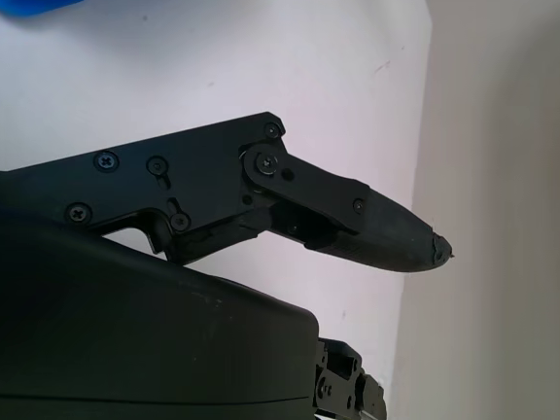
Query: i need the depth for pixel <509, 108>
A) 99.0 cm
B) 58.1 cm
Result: B
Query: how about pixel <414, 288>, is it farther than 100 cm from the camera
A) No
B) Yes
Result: A
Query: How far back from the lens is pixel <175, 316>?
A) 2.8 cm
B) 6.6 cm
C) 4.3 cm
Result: B
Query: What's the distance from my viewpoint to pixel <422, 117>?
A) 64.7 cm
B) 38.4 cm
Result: A
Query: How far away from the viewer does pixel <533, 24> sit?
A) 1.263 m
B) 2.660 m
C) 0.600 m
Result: C
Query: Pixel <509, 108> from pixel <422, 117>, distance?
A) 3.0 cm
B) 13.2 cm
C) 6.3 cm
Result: B
